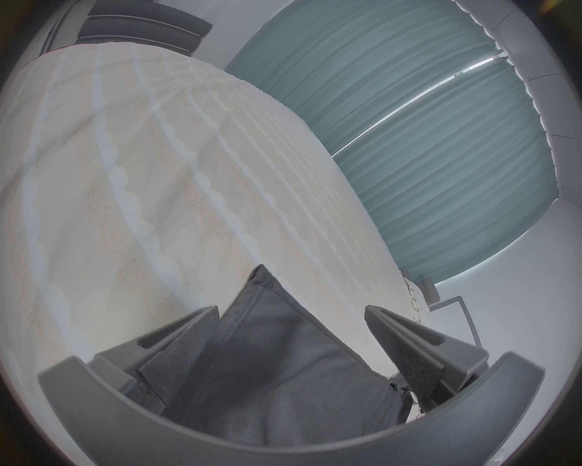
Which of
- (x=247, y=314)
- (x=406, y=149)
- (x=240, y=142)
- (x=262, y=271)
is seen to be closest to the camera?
(x=247, y=314)

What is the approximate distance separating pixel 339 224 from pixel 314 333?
29.5cm

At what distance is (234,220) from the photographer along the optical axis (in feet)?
0.51

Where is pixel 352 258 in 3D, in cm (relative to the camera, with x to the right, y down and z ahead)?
(15.1, 6.1, 36.4)

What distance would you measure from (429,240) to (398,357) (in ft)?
5.70

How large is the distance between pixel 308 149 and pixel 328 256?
0.46m

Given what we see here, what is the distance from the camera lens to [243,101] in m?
0.33

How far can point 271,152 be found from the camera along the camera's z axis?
29.5cm

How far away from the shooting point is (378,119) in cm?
100.9

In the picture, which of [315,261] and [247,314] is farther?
[315,261]

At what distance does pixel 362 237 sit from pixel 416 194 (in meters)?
1.08

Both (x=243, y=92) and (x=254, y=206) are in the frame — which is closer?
(x=254, y=206)

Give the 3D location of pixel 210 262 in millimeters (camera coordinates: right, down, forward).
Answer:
(-65, 23, 118)

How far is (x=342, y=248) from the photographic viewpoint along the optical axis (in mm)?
344

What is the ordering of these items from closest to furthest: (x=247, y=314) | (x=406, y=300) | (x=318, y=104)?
(x=247, y=314) < (x=406, y=300) < (x=318, y=104)

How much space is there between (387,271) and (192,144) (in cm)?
79.6

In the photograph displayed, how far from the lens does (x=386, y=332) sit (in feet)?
0.22

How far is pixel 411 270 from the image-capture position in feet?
4.67

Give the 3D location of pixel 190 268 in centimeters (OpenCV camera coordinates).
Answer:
(-7.4, 2.6, 10.3)

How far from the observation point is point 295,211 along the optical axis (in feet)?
0.85

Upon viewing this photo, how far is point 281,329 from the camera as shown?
13.1 centimetres

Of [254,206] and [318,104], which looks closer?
[254,206]

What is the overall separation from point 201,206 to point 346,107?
1.50 meters
